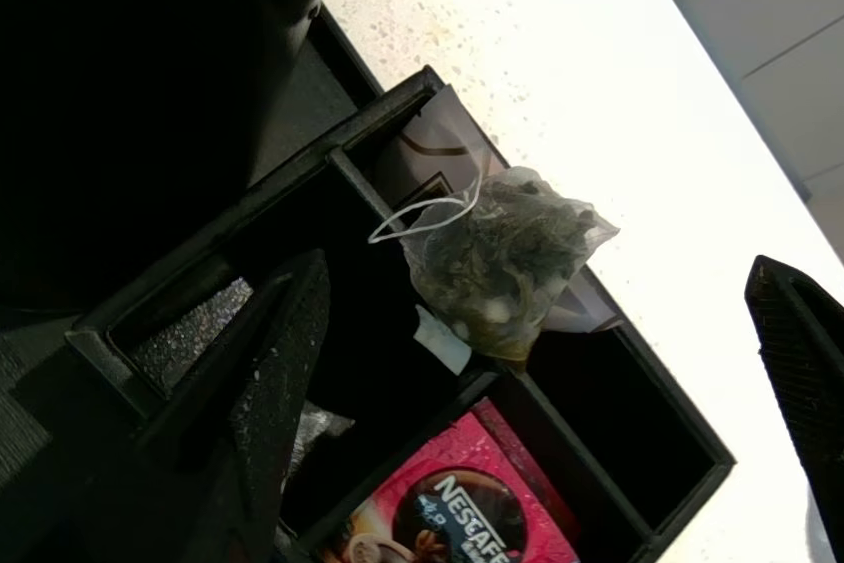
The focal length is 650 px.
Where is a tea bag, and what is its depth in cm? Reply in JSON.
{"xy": [505, 260], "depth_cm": 17.2}
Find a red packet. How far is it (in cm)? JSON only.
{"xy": [456, 549], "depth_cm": 22.0}
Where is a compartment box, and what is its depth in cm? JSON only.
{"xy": [486, 421], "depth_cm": 22.3}
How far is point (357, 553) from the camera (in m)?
0.220
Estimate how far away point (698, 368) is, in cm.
35.5
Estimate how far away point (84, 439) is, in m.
0.211
